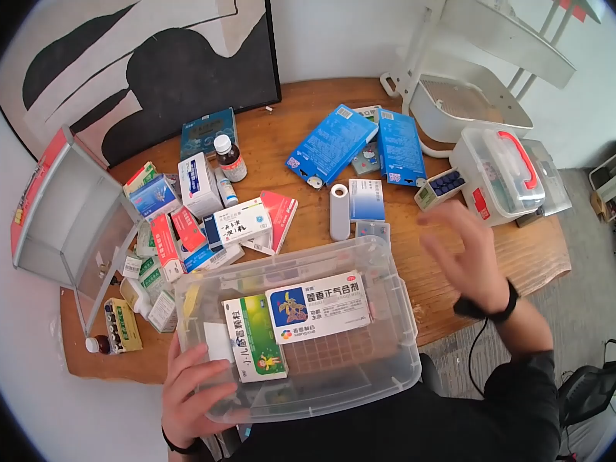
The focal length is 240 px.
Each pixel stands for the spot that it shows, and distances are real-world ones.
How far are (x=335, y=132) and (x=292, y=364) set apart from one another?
1.485 ft

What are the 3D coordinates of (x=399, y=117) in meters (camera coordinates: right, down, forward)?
(0.211, -0.266, 0.475)

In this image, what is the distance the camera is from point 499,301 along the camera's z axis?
22.5cm

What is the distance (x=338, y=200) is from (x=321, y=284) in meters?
0.17

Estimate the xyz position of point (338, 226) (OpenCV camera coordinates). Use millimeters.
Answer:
(55, -9, 427)

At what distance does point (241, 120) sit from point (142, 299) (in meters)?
0.49

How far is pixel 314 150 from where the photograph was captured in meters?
0.46

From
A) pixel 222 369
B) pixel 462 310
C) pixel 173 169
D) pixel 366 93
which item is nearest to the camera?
pixel 222 369

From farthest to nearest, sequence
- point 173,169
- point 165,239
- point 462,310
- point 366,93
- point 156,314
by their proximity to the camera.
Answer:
point 366,93
point 173,169
point 165,239
point 156,314
point 462,310

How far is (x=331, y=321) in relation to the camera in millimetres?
338

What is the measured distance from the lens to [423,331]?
0.37 metres

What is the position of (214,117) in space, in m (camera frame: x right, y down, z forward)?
(-0.241, -0.282, 0.515)

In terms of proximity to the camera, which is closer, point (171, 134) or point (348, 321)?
point (348, 321)

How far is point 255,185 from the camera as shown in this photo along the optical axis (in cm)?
48.2

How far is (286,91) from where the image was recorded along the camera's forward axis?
579mm

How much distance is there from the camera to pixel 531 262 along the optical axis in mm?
398

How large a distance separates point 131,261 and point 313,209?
1.273 ft

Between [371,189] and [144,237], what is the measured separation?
0.48 meters

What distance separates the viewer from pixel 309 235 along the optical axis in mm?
434

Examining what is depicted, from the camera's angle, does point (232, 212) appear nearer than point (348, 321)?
No

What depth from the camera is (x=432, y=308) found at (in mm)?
381

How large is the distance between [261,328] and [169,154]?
1.619ft

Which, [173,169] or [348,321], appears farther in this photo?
[173,169]
